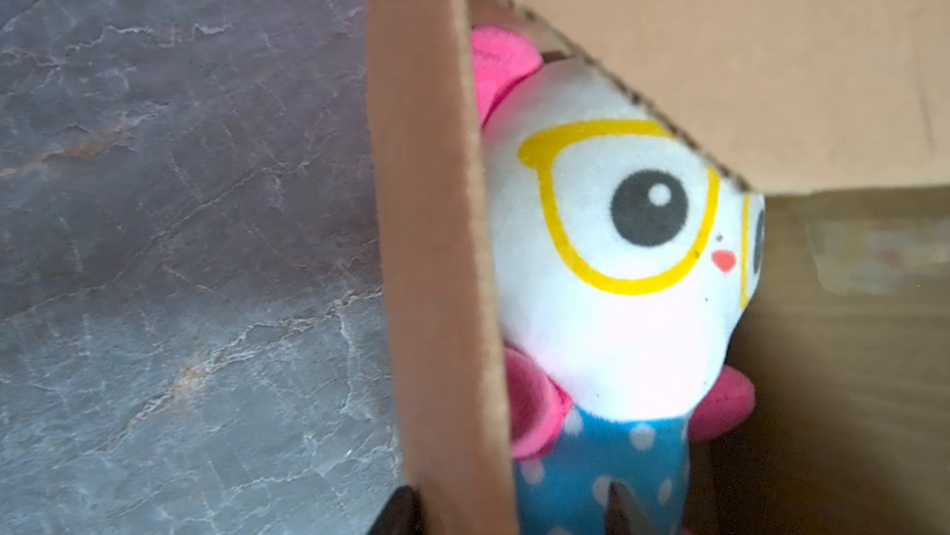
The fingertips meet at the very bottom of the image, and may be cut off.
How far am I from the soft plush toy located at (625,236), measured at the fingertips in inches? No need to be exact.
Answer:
3 inches
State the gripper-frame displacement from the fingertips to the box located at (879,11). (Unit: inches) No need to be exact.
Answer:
right 2 inches; up 3 inches; forward 0 inches
